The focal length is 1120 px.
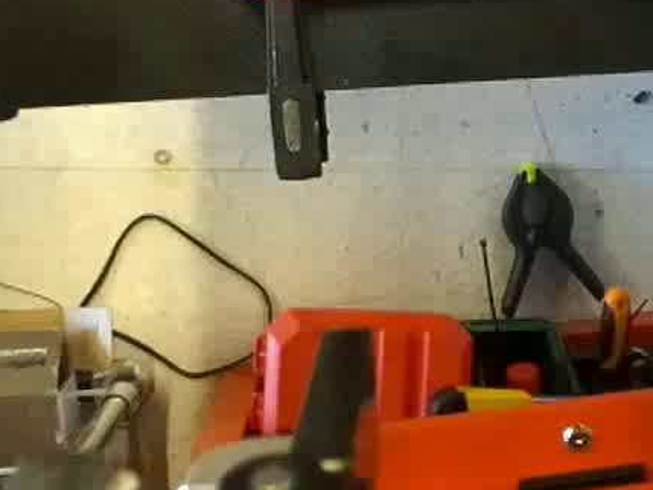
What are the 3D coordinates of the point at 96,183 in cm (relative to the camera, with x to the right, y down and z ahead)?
(-23.9, -6.5, 123.1)

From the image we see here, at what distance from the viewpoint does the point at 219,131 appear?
1.224 m

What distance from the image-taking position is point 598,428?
0.770m

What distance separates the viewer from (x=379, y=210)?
48.76 inches

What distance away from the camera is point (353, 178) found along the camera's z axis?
1.233m

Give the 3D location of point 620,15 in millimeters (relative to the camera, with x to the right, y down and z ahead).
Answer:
(122, -96, 453)

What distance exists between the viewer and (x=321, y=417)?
130mm

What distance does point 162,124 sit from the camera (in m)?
1.223

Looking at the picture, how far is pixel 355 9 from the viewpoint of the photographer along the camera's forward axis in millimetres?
455

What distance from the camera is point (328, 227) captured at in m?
1.243

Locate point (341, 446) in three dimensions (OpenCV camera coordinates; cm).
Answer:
(0.2, 2.3, 12.6)

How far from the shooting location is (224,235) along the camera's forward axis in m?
1.243
